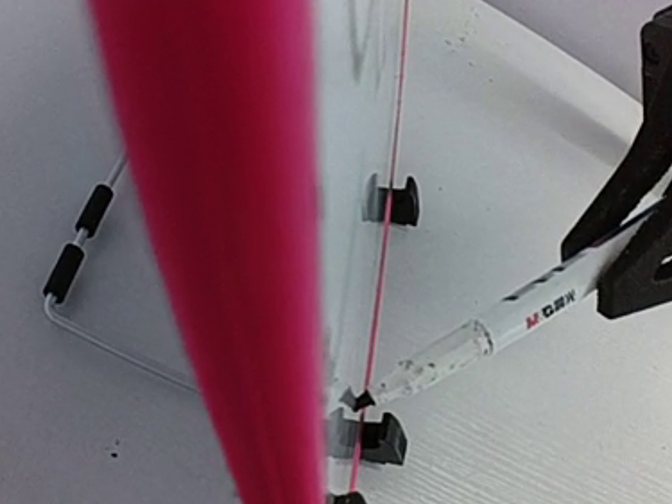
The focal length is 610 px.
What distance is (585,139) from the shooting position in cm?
54.2

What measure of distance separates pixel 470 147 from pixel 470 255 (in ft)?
0.363

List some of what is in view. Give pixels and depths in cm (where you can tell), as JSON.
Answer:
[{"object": "marker", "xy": [509, 323], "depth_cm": 13.4}, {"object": "wire stand", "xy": [67, 271]}]

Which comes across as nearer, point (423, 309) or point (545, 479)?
point (545, 479)

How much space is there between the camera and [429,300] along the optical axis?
1.126 ft

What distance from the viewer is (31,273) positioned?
26.0cm

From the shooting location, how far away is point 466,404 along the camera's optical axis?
309mm

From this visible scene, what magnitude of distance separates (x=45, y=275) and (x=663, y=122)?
0.256m

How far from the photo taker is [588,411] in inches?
13.24

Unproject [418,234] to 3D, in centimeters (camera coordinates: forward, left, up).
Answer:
(37.2, -5.1, 1.1)

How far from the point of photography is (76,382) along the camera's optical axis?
240 mm

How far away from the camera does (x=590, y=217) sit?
5.78 inches

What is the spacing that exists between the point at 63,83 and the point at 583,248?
0.314 metres

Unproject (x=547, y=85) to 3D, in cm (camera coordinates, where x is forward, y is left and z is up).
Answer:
(58.0, -21.7, 16.6)

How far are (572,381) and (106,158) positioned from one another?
30.0cm

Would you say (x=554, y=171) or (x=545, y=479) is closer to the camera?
(x=545, y=479)

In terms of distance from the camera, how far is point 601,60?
0.692 m
